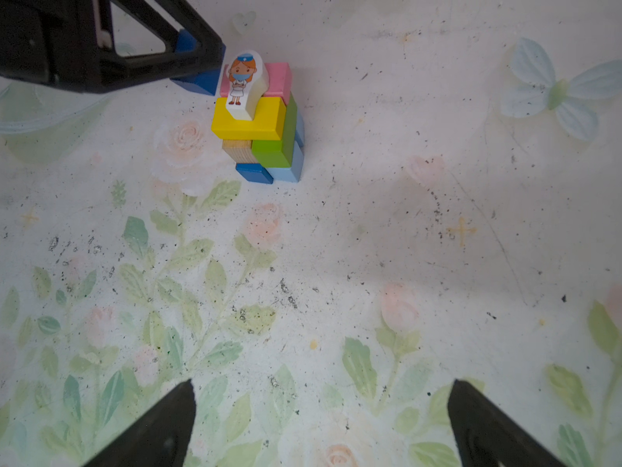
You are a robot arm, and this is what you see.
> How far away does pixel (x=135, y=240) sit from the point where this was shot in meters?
0.322
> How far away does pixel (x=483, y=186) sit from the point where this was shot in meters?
0.244
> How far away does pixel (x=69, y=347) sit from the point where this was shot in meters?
0.312
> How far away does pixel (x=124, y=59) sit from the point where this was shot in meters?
0.124
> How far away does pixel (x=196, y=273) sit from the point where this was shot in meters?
0.294
